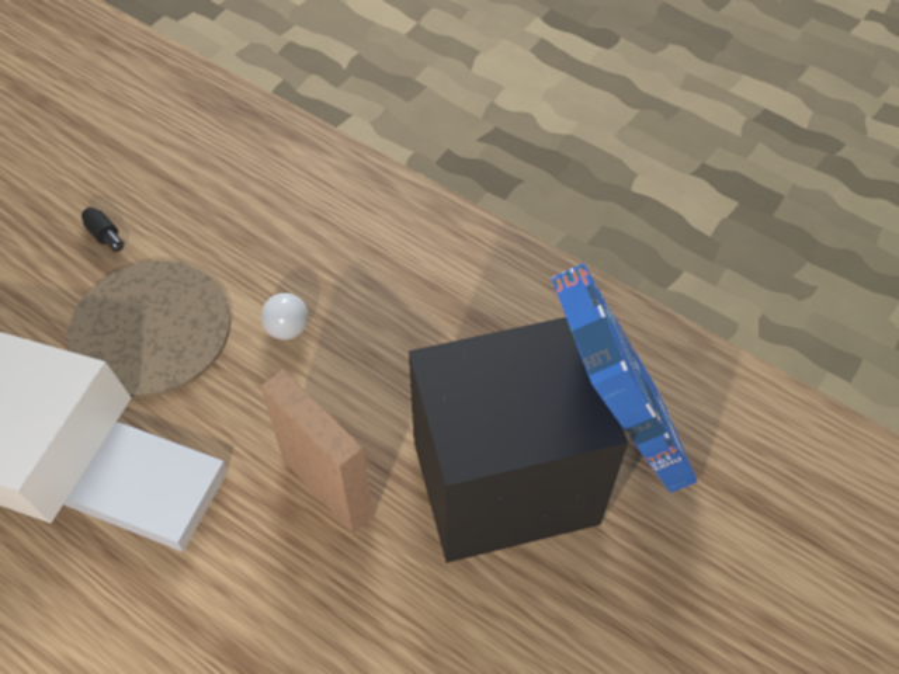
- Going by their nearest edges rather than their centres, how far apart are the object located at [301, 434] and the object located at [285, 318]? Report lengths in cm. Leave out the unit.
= 6.6
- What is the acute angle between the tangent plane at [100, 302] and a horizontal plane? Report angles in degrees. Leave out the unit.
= 0
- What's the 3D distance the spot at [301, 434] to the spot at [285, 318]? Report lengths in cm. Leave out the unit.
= 11.6
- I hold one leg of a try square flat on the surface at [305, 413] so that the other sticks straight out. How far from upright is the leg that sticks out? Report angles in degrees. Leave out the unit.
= 0
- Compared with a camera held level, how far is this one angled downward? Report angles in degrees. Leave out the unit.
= 57
